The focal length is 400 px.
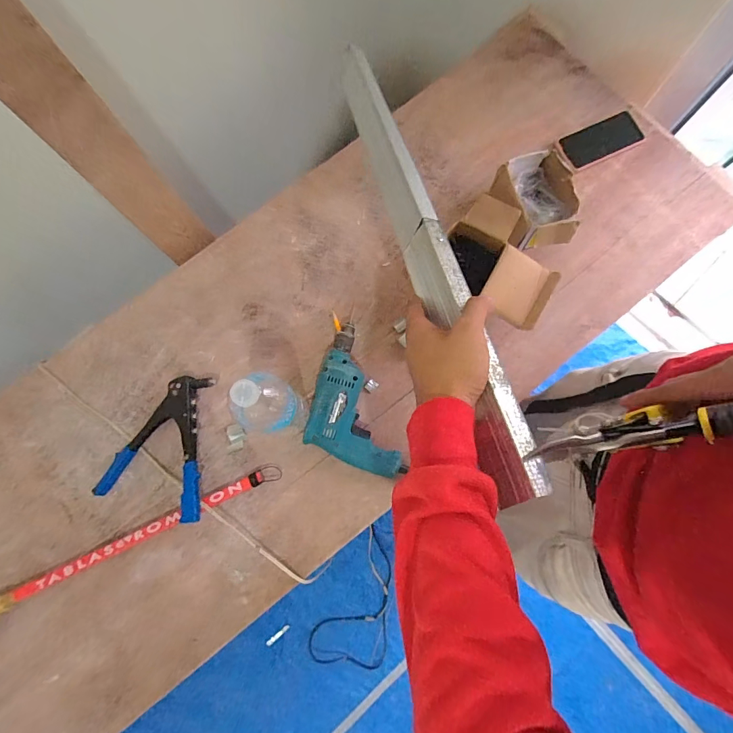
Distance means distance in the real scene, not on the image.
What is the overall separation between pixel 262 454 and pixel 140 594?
0.956 feet

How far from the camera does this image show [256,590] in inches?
25.21

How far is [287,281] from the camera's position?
0.748 meters

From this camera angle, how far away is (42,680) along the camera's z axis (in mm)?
618

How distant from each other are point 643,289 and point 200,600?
93.3 centimetres

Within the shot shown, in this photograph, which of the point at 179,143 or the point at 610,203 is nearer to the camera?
the point at 610,203

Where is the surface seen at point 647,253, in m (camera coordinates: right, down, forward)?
(0.518, -0.209, 0.731)

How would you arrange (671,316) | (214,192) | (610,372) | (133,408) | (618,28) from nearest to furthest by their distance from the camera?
1. (610,372)
2. (133,408)
3. (618,28)
4. (214,192)
5. (671,316)

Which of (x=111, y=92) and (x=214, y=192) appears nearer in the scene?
(x=111, y=92)

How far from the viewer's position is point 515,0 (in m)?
0.743

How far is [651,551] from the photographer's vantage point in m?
0.333

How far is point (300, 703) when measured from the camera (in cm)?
124.8

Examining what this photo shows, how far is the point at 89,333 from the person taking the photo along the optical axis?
73.3cm

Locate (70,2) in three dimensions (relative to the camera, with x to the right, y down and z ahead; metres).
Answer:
(-0.446, -0.549, 0.597)

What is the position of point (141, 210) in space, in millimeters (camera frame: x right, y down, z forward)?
(-401, -278, 706)

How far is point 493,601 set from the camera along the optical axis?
0.218 m

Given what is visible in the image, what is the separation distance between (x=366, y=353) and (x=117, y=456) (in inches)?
18.60

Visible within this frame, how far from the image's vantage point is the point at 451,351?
31.0 centimetres

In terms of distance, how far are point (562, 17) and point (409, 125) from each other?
36.0cm

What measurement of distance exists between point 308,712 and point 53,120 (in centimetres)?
160.8

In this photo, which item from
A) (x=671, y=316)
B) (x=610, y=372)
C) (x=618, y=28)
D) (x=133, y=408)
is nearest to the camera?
(x=610, y=372)

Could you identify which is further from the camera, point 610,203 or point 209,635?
point 610,203

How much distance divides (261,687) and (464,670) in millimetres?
1408
